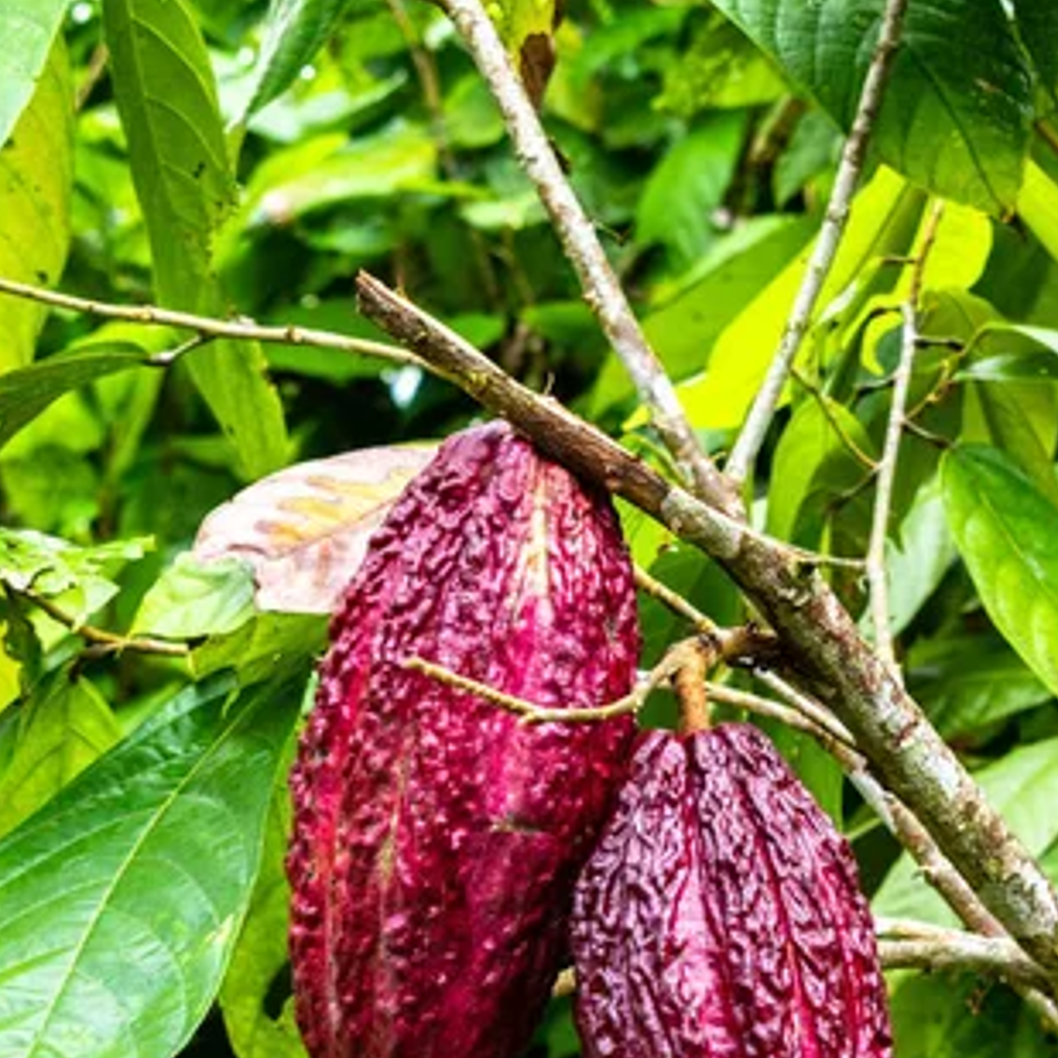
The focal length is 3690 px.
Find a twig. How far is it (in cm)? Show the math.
Location: (895, 446)
Endpoints: (888, 665), (933, 203)
Size in pixels = √((933 - 888)² + (665 - 203)²) = 464 px
Actual size ≈ 12.4 cm
Distance = focal length × actual size / size in pixels = 3690 × 12.4 / 464 = 98.6 cm
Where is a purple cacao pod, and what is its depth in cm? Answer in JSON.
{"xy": [453, 789], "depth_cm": 88.5}
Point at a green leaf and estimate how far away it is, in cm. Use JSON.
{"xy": [186, 183], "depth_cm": 112.7}
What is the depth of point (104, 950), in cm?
92.9
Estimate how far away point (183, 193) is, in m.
1.129
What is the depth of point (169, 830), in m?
0.961
